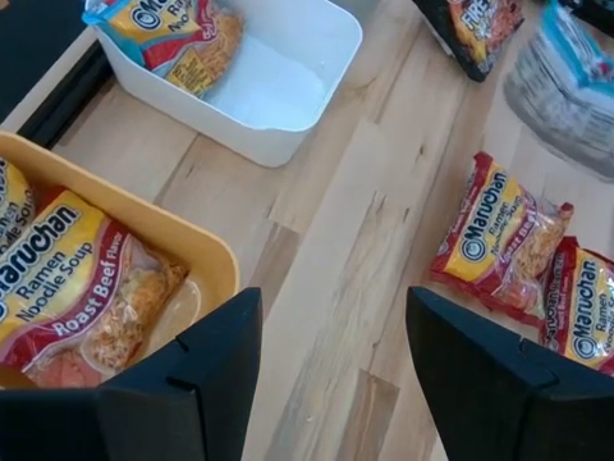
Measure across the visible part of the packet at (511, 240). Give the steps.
Physical size ≈ 10.0 cm
Opposite edges: (456, 218), (550, 256)
Size in pixels = √((550 - 456)² + (256 - 218)²) = 101 px
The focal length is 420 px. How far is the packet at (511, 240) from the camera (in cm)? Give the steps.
Distance = focal length · physical size / size in pixels = 420 · 10.0 / 101 = 41.6 cm
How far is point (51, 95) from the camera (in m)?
0.337
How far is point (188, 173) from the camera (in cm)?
37.0
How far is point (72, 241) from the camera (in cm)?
27.5
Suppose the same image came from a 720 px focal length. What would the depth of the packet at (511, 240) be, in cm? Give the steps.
Distance = focal length · physical size / size in pixels = 720 · 10.0 / 101 = 71.3 cm
